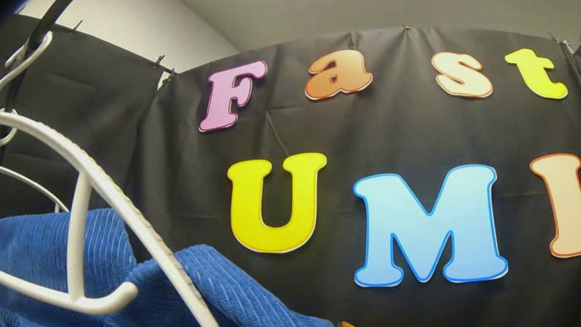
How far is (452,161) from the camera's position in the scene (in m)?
0.562

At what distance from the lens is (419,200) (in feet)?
1.833

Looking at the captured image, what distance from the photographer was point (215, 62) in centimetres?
119.2

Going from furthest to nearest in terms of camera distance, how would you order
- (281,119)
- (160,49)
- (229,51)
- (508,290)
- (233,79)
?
(229,51), (160,49), (233,79), (281,119), (508,290)

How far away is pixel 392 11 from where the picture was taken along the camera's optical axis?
2.013 meters

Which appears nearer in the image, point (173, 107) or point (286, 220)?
point (286, 220)

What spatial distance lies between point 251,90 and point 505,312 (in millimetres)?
1129

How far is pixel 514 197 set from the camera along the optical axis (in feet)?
1.478

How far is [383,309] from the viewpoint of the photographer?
1.543 feet

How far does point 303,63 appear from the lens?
96.3 centimetres

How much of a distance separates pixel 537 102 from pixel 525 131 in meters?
0.156

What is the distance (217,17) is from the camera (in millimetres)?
2265

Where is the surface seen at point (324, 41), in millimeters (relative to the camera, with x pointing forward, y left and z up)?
(985, -114, 580)

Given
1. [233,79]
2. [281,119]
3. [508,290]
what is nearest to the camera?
[508,290]

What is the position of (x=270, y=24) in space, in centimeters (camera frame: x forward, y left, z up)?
(241.7, 26.5, 165.8)

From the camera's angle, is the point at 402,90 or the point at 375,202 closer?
the point at 375,202

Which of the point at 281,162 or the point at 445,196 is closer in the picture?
the point at 445,196

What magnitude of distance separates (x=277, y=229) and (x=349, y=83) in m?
0.568

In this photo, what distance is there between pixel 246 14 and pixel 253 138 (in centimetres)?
214.0

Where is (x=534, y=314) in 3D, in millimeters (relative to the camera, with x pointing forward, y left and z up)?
(297, -530, -357)

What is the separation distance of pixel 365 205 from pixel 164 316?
57.9 cm

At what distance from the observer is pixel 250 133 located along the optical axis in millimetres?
921

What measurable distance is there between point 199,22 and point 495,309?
2.962 meters
